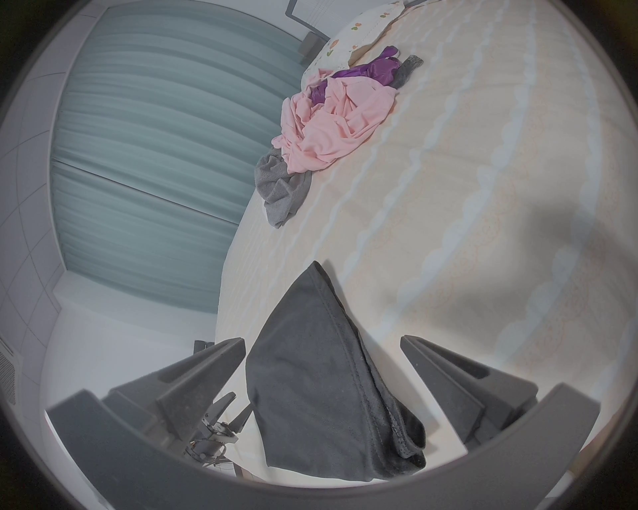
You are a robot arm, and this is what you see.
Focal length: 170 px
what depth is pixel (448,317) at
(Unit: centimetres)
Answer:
9.8 centimetres
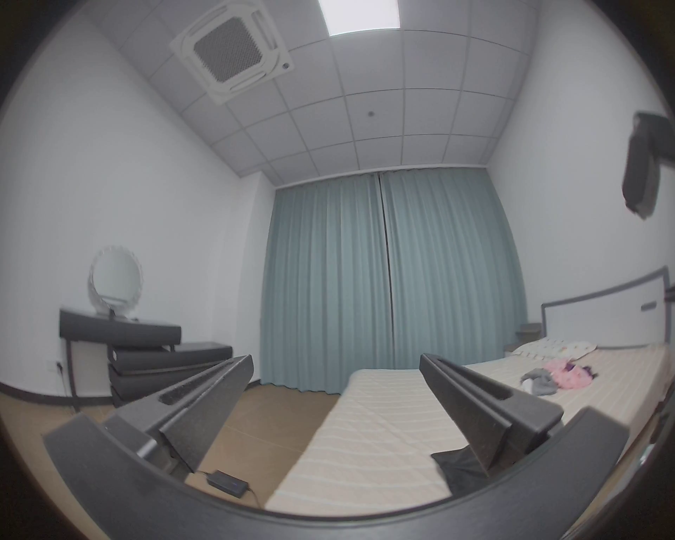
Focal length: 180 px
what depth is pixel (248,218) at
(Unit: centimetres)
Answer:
220.0 centimetres
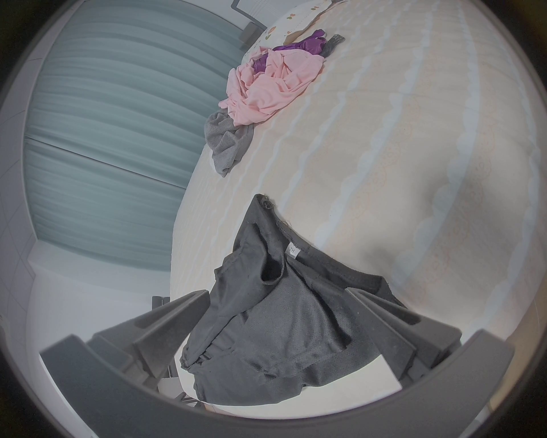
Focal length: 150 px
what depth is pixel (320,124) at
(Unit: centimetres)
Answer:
17.5 centimetres
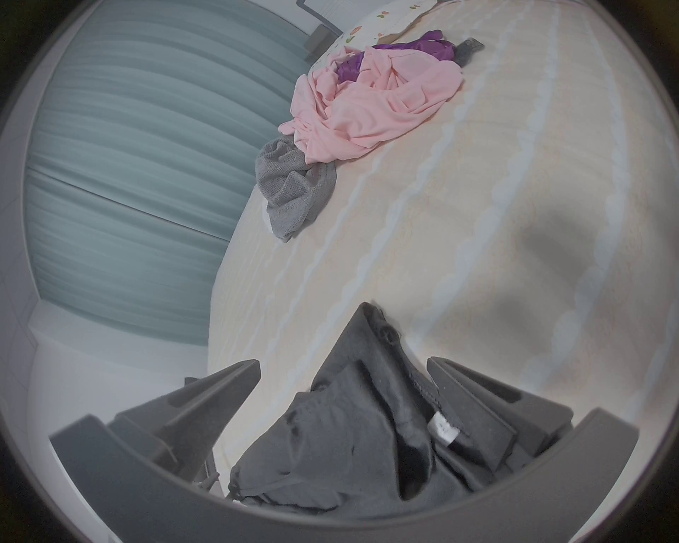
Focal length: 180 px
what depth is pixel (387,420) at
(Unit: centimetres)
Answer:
9.9 centimetres
